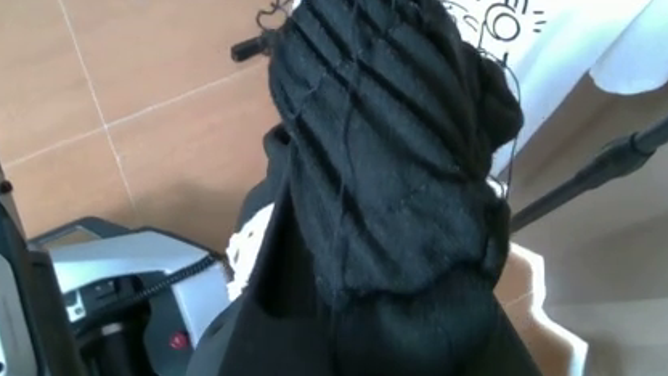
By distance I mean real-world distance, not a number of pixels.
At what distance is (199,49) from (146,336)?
79.5 cm

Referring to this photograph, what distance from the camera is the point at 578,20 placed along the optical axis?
0.557 m

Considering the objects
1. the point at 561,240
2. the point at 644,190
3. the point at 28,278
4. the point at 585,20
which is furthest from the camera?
the point at 561,240

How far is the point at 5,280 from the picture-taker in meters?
0.367

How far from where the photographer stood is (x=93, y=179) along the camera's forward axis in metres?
1.281

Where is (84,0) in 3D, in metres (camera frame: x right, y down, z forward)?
(-0.709, -0.530, 1.415)

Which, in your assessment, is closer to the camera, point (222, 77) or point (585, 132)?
point (585, 132)

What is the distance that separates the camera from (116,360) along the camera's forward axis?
3.168 ft

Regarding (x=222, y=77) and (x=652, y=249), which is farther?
(x=222, y=77)

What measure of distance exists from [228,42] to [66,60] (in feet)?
1.450

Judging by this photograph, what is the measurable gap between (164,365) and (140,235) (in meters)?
0.251

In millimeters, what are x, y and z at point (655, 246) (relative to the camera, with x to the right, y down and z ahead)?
(557, 102, 923)

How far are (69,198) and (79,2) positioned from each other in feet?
1.881

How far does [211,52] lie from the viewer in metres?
1.402

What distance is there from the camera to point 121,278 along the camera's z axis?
3.234ft

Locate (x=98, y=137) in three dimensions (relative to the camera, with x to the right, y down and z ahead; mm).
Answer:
(-613, -131, 1310)

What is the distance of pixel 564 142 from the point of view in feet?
3.228

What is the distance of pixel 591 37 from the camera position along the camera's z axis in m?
0.571

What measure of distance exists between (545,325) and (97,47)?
4.443ft

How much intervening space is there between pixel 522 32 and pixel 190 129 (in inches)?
36.91

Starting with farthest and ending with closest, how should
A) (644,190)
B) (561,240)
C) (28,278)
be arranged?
(561,240) → (644,190) → (28,278)

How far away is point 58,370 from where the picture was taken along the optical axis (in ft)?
1.243

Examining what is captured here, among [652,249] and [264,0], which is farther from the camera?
[264,0]
